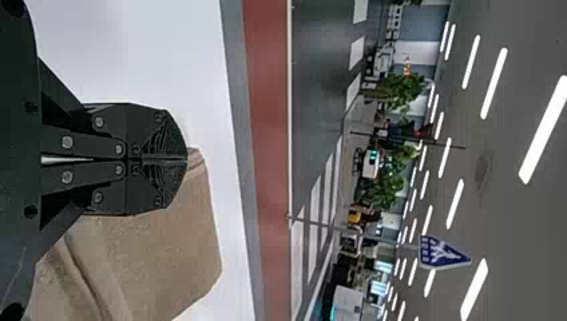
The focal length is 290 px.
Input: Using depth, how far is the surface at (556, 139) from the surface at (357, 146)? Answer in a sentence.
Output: The segment joining the surface at (556, 139) and the surface at (357, 146) has a length of 5694 mm.
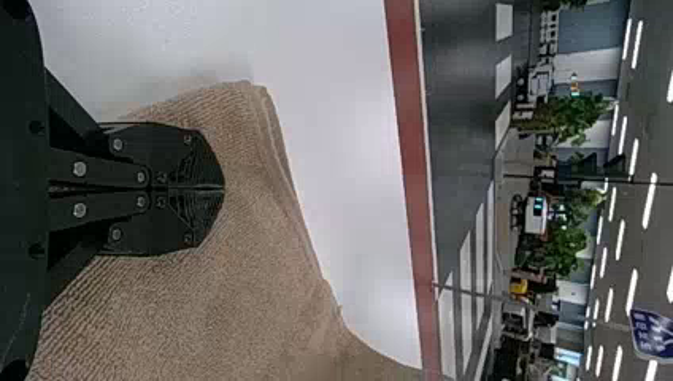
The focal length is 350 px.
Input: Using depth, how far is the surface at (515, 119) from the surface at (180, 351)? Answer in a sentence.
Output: The segment joining the surface at (515, 119) and the surface at (180, 351) has a length of 8114 mm.
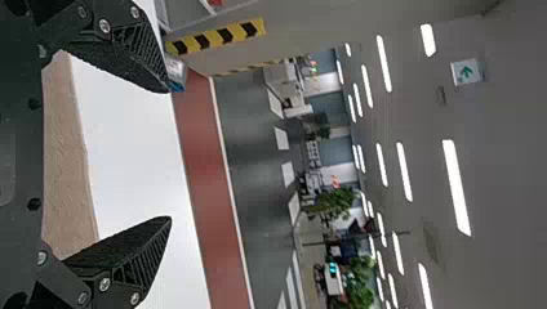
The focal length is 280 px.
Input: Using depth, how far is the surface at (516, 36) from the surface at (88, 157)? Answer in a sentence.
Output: The segment joining the surface at (516, 36) and the surface at (88, 157) has a length of 2960 mm.
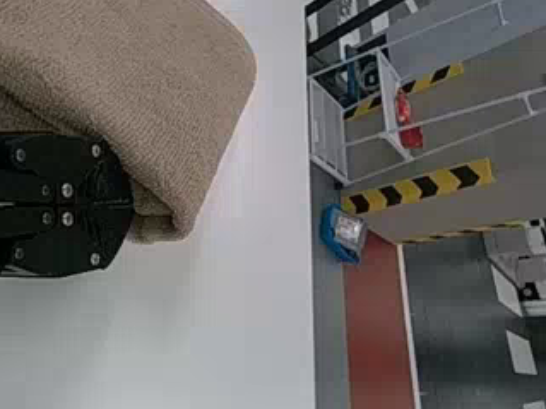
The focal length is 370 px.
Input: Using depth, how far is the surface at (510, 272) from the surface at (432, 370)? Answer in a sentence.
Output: The segment joining the surface at (510, 272) and the surface at (432, 370) has a length of 5006 mm.
